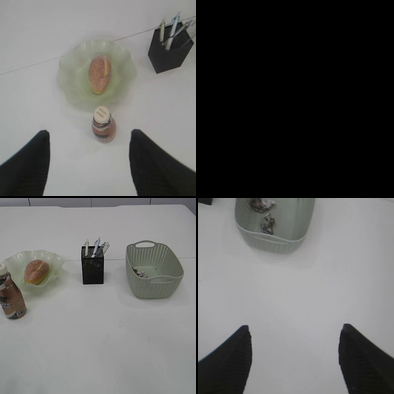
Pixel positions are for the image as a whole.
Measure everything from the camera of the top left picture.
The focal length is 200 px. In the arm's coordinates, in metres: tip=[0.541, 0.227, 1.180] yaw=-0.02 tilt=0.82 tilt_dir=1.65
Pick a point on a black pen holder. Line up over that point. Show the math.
Black pen holder: at (169, 53)
Spot straight below the gripper: (104, 177)
Error right in the picture ~ 0.169 m
Error up in the picture ~ 0.272 m
Picture right, in the arm's axes = (cos(yaw), sin(yaw)) = (cos(-0.02), sin(-0.02)) = (1.000, -0.020)
Picture up, in the arm's axes = (-sin(yaw), cos(yaw)) = (0.020, 1.000)
Move = error right * picture right + error up * picture up = 0.169 * (1.000, -0.020) + 0.272 * (0.020, 1.000) = (0.174, 0.269) m
Target = tip + move = (0.541, 0.227) + (0.174, 0.269) = (0.715, 0.496) m
Distance to move = sqrt(0.174**2 + 0.269**2) = 0.320 m
Lined up already (within 0.02 m)? 0.320 >= 0.02, so no
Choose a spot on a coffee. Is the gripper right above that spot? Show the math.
Coffee: at (103, 126)
Spot straight below the gripper: (104, 177)
Error right in the picture ~ 0.004 m
Error up in the picture ~ 0.089 m
Picture right, in the arm's axes = (cos(yaw), sin(yaw)) = (cos(-0.02), sin(-0.02)) = (1.000, -0.020)
Picture up, in the arm's axes = (-sin(yaw), cos(yaw)) = (0.020, 1.000)
Move = error right * picture right + error up * picture up = 0.004 * (1.000, -0.020) + 0.089 * (0.020, 1.000) = (0.006, 0.089) m
Target = tip + move = (0.541, 0.227) + (0.006, 0.089) = (0.547, 0.316) m
Distance to move = sqrt(0.006**2 + 0.089**2) = 0.089 m
Lined up (within 0.02 m)? 0.089 >= 0.02, so no
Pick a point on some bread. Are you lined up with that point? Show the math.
Bread: at (99, 74)
Spot straight below the gripper: (104, 177)
Error right in the picture ~ -0.003 m
Error up in the picture ~ 0.250 m
Picture right, in the arm's axes = (cos(yaw), sin(yaw)) = (cos(-0.02), sin(-0.02)) = (1.000, -0.020)
Picture up, in the arm's axes = (-sin(yaw), cos(yaw)) = (0.020, 1.000)
Move = error right * picture right + error up * picture up = -0.003 * (1.000, -0.020) + 0.250 * (0.020, 1.000) = (0.002, 0.250) m
Target = tip + move = (0.541, 0.227) + (0.002, 0.250) = (0.543, 0.477) m
Distance to move = sqrt(0.002**2 + 0.250**2) = 0.250 m
Lined up (within 0.02 m)? 0.250 >= 0.02, so no
